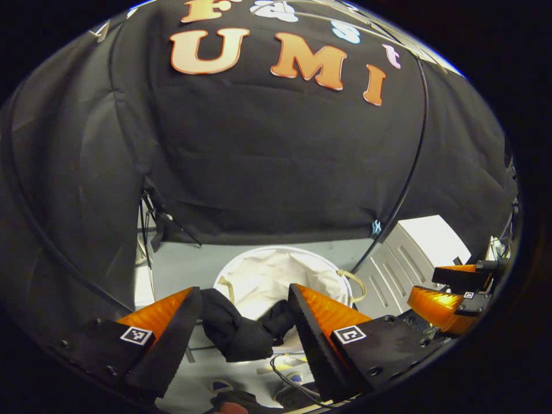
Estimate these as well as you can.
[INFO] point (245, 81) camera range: 564 mm
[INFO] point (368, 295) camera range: 758 mm
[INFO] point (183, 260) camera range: 944 mm
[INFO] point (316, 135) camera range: 780 mm
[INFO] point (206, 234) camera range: 1085 mm
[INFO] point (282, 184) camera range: 937 mm
